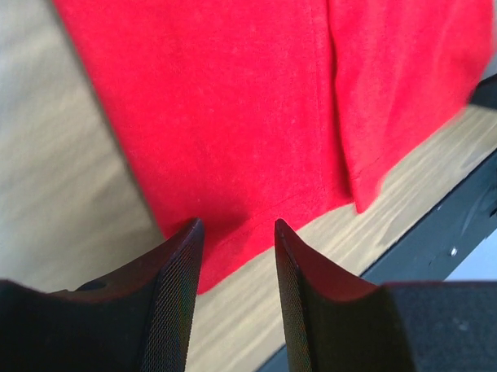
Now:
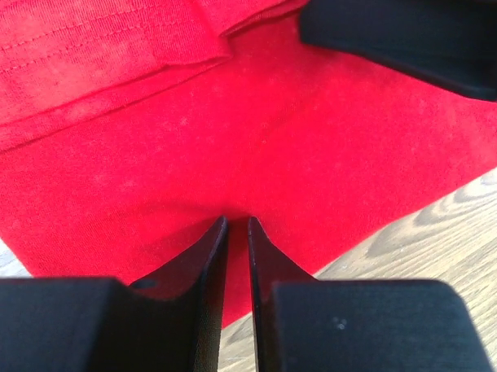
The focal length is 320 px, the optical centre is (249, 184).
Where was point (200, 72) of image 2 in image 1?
moved
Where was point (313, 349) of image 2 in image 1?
on the gripper
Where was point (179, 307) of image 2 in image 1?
on the gripper
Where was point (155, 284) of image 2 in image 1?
on the gripper
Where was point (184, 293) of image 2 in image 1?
on the gripper
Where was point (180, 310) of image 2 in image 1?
on the gripper
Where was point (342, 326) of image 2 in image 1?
on the gripper
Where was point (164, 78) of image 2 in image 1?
moved
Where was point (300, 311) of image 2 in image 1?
on the gripper
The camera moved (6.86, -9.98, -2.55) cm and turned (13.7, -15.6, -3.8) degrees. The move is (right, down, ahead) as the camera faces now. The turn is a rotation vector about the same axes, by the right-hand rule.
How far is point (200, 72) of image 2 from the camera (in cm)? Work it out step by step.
In image 1: it moved, so can't triangulate
Depth ≈ 12.2 cm
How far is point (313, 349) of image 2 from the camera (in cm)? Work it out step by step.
In image 1: it moves with the camera, so can't triangulate
Depth ≈ 3.0 cm
